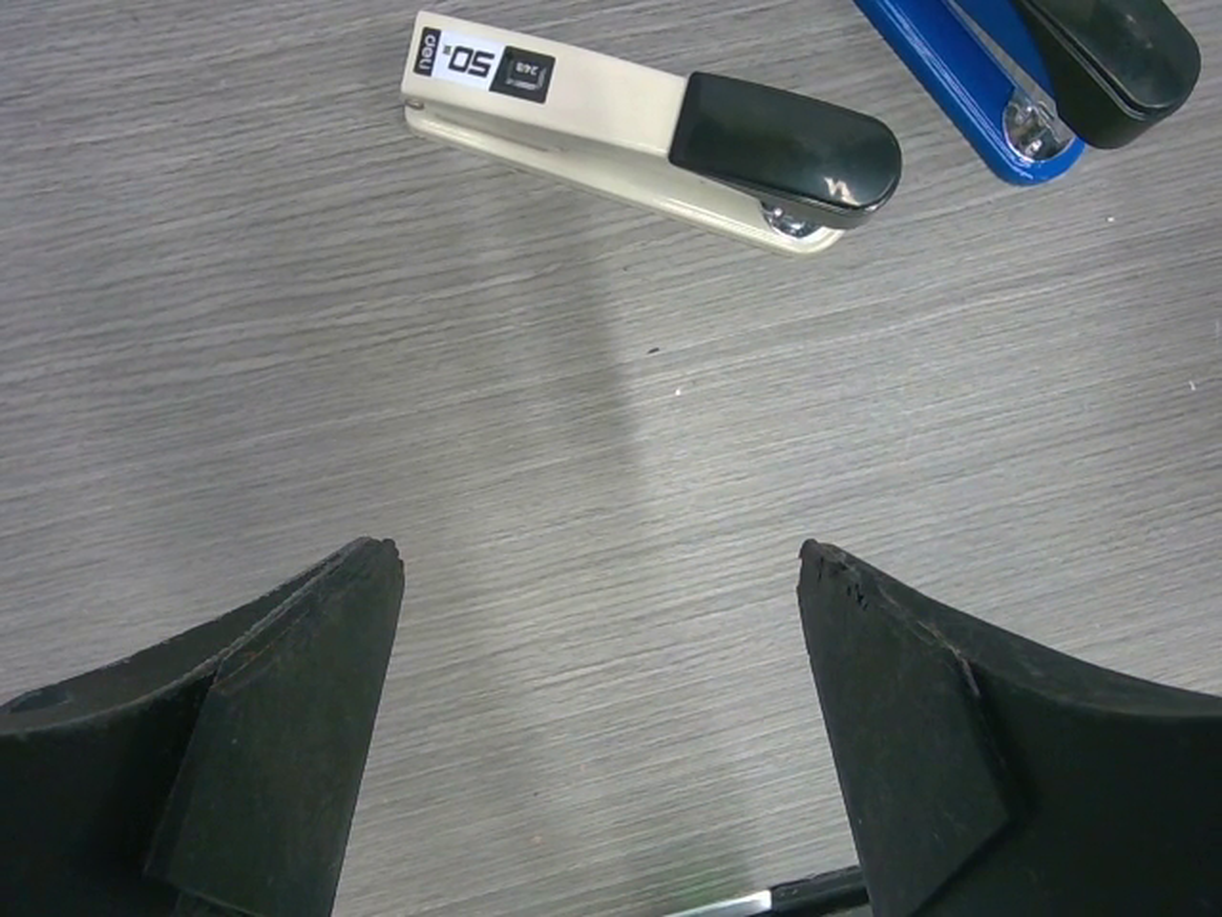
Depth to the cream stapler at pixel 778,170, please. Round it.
0.20 metres.

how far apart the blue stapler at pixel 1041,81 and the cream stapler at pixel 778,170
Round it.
0.09 metres.

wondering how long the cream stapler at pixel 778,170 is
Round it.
0.14 metres.

